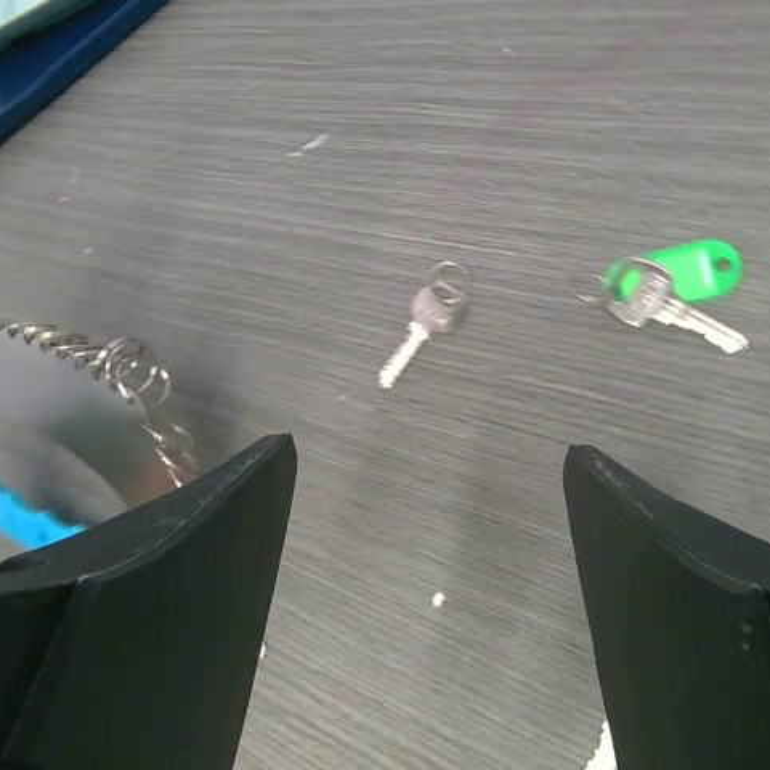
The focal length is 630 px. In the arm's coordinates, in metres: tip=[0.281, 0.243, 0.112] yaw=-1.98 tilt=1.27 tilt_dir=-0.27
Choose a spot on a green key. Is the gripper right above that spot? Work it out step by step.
Green key: pixel (703, 268)
Spot straight below the gripper: (530, 519)
Error right in the picture ~ 0.071 m
Error up in the picture ~ 0.087 m
Picture right, in the arm's axes = (cos(yaw), sin(yaw)) = (cos(-1.98), sin(-1.98)) = (-0.398, -0.917)
Picture up, in the arm's axes = (-sin(yaw), cos(yaw)) = (0.917, -0.398)
Move = error right * picture right + error up * picture up = 0.071 * (-0.398, -0.917) + 0.087 * (0.917, -0.398) = (0.052, -0.100) m
Target = tip + move = (0.281, 0.243) + (0.052, -0.100) = (0.333, 0.143) m
Distance to move = sqrt(0.052**2 + (-0.100)**2) = 0.113 m
Lined up (within 0.02 m)? 0.113 >= 0.02, so no
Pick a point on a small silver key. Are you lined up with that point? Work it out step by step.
Small silver key: pixel (437, 308)
Spot straight below the gripper: (530, 519)
Error right in the picture ~ -0.035 m
Error up in the picture ~ 0.092 m
Picture right, in the arm's axes = (cos(yaw), sin(yaw)) = (cos(-1.98), sin(-1.98)) = (-0.398, -0.917)
Picture up, in the arm's axes = (-sin(yaw), cos(yaw)) = (0.917, -0.398)
Move = error right * picture right + error up * picture up = -0.035 * (-0.398, -0.917) + 0.092 * (0.917, -0.398) = (0.098, -0.005) m
Target = tip + move = (0.281, 0.243) + (0.098, -0.005) = (0.379, 0.238) m
Distance to move = sqrt(0.098**2 + (-0.005)**2) = 0.098 m
Lined up (within 0.02 m)? 0.098 >= 0.02, so no
